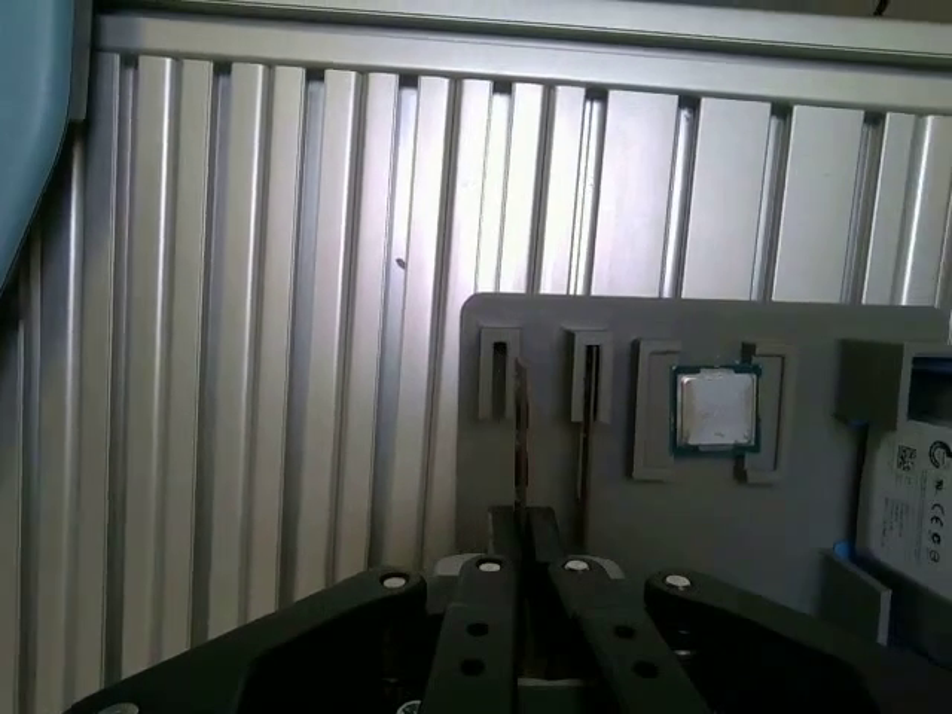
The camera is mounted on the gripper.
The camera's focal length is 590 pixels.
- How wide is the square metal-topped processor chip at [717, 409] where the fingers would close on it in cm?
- 3.5 cm.
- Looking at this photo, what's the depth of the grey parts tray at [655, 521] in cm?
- 25.5 cm.
